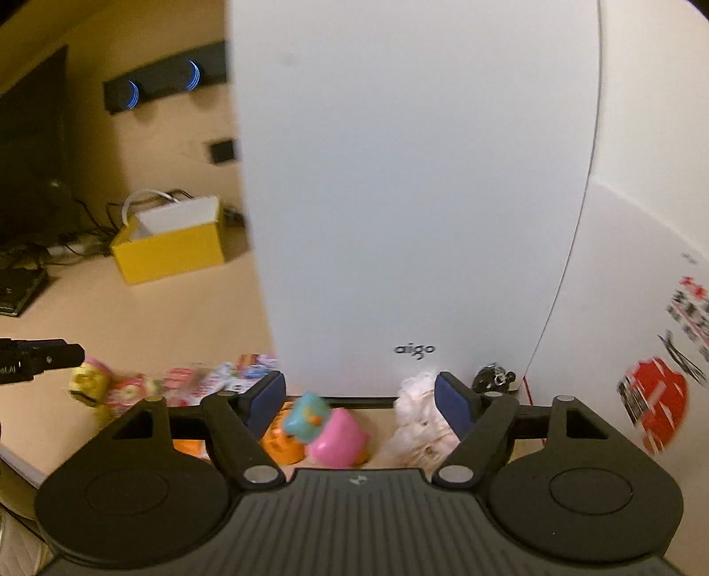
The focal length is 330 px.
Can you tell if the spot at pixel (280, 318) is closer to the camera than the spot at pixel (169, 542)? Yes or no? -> No.
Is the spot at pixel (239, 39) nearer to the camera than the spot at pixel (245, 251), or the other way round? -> spot at pixel (239, 39)
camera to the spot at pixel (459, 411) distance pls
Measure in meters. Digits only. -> 0.101
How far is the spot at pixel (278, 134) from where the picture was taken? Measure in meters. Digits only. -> 0.134
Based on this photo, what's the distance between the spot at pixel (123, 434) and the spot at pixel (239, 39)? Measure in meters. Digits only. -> 0.157
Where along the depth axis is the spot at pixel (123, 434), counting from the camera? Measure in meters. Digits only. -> 0.064
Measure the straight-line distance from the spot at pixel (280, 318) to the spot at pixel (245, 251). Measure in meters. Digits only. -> 0.387
